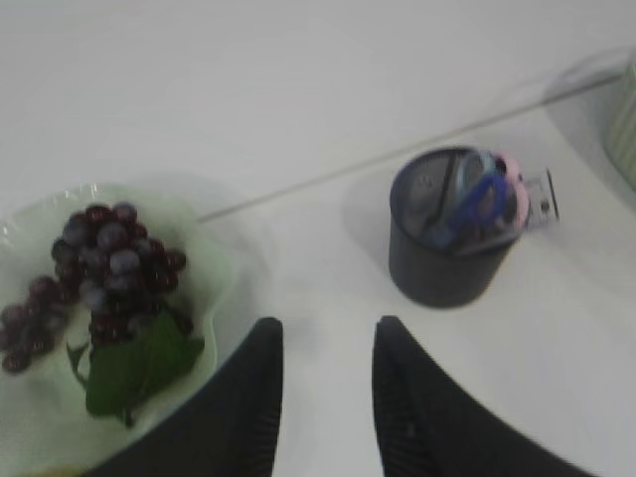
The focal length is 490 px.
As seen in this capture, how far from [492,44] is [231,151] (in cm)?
27.5

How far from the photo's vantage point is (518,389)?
1.095ft

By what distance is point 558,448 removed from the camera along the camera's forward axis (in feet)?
1.034

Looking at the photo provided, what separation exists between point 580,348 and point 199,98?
39.7cm

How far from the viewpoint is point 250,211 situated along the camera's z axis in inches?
16.65

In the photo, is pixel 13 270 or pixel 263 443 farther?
pixel 13 270

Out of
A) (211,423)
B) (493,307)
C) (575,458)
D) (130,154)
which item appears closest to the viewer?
(211,423)

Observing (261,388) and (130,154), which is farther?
(130,154)

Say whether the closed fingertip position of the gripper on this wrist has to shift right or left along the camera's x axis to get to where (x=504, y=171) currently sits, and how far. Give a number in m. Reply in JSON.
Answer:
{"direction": "right", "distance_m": 0.103}

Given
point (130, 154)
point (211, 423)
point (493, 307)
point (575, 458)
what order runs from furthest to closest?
point (130, 154) > point (493, 307) > point (575, 458) > point (211, 423)

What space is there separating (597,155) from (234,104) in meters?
0.329

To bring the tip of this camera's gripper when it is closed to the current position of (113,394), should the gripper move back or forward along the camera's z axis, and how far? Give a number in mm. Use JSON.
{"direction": "forward", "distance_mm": 188}

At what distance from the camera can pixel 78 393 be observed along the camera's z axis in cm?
36.7

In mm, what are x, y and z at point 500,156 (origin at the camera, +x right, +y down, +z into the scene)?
(106, -38, 286)

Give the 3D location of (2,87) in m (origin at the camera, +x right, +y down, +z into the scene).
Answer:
(-0.339, -0.144, 0.530)

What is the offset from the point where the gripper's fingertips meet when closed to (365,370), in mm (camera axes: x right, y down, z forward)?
(31, 71, 231)

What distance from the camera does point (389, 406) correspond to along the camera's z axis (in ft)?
0.322

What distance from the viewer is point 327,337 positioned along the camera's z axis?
1.196 feet

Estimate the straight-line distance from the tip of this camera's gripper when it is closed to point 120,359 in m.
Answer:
0.221

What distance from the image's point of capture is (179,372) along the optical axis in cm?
32.5

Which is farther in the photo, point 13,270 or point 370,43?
point 370,43

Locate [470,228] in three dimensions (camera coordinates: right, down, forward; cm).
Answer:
(9.3, 0.4, 29.9)

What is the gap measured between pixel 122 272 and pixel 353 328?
0.168 m

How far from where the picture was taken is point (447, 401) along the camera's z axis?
8.1 centimetres

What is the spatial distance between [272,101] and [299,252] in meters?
0.166

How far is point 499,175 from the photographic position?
10.89 inches

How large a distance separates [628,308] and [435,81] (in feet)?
0.829
